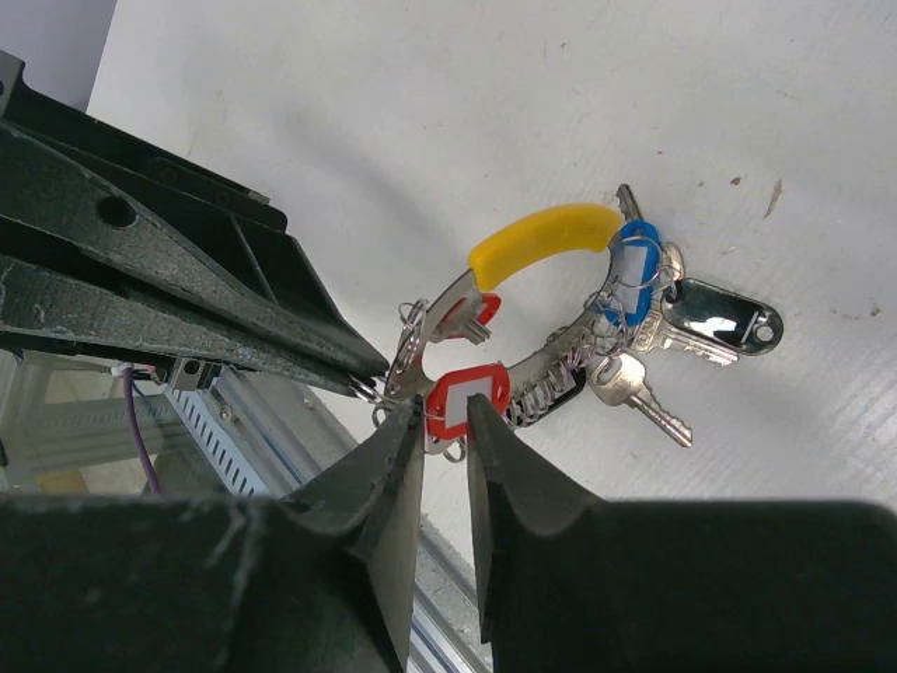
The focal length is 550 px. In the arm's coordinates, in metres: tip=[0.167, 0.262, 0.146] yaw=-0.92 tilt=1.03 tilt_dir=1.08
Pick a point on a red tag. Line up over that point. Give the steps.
Red tag: at (446, 403)
Where the gripper would land: (605, 382)
Gap right in the image ≈ -0.008 m
Gap up in the image ≈ -0.001 m
Image right, in the arm's axes = (cos(yaw), sin(yaw)) = (cos(-0.92), sin(-0.92)) = (0.606, -0.796)
Image up, in the arm's axes = (-sin(yaw), cos(yaw)) = (0.796, 0.606)
Move = gap right × image right + gap up × image up = -0.008 × (0.606, -0.796) + (-0.001) × (0.796, 0.606) = (-0.006, 0.006) m
New position = tip + move = (0.167, 0.262) + (-0.006, 0.006) = (0.161, 0.268) m
Length of the move = √((-0.006)² + 0.006²) = 0.008 m
Lined up before moving (within 0.02 m)? 0.008 < 0.02, so yes
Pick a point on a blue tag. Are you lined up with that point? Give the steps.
Blue tag: at (639, 255)
Where the gripper would land: (605, 382)
Gap right in the image ≈ 0.023 m
Gap up in the image ≈ 0.054 m
Image right, in the arm's axes = (cos(yaw), sin(yaw)) = (cos(-0.92), sin(-0.92)) = (0.606, -0.796)
Image up, in the arm's axes = (-sin(yaw), cos(yaw)) = (0.796, 0.606)
Move = gap right × image right + gap up × image up = 0.023 × (0.606, -0.796) + 0.054 × (0.796, 0.606) = (0.057, 0.014) m
New position = tip + move = (0.167, 0.262) + (0.057, 0.014) = (0.224, 0.276) m
Length of the move = √(0.057² + 0.014²) = 0.059 m
Lined up (within 0.02 m)? 0.059 ≥ 0.02, so no
